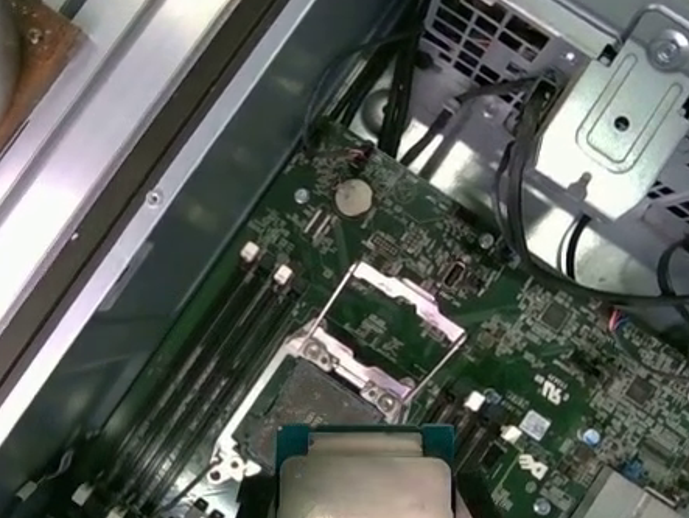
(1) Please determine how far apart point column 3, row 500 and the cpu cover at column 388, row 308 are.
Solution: 19.7 cm.
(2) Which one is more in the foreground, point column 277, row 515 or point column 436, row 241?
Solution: Point column 277, row 515.
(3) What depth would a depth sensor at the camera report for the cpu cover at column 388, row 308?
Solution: 32.6 cm.
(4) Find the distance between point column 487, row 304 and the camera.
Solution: 32.7 cm.
